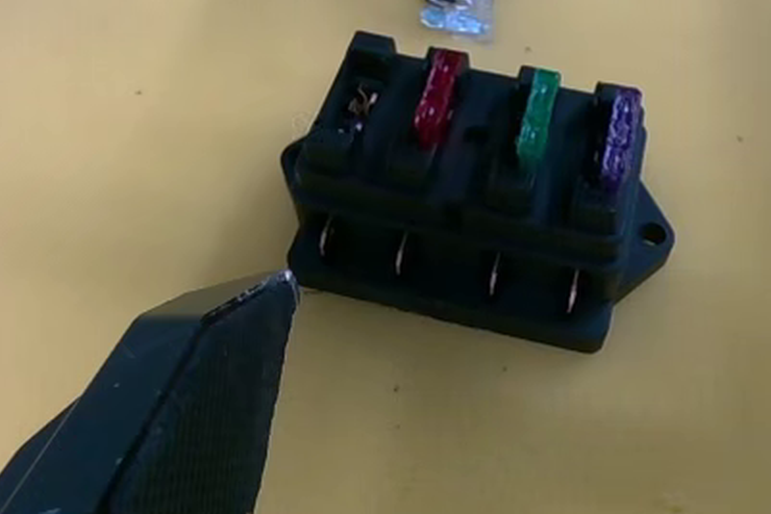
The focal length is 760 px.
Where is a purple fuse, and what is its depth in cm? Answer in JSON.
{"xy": [627, 101], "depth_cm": 12.9}
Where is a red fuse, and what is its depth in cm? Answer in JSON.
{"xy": [431, 118], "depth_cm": 12.7}
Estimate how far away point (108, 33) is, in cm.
18.0
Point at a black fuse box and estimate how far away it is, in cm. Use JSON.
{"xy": [473, 197], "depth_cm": 12.7}
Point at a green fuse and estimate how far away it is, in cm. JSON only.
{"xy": [535, 129], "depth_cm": 12.5}
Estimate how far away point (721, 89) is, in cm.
18.1
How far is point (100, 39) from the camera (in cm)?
17.9
